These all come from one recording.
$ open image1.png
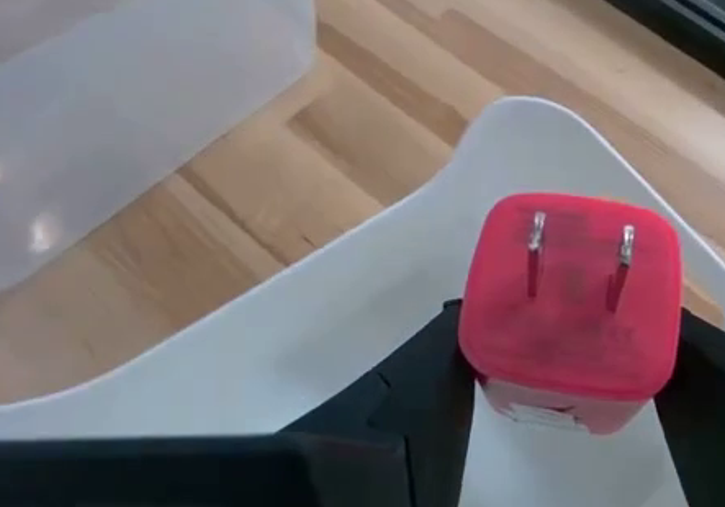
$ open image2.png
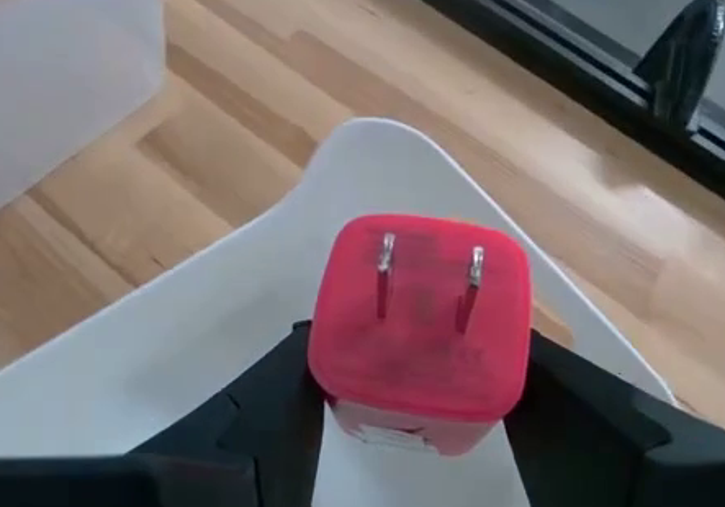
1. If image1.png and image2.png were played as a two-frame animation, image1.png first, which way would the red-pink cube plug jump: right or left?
Left
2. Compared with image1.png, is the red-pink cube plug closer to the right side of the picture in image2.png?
No
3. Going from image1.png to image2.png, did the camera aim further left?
No
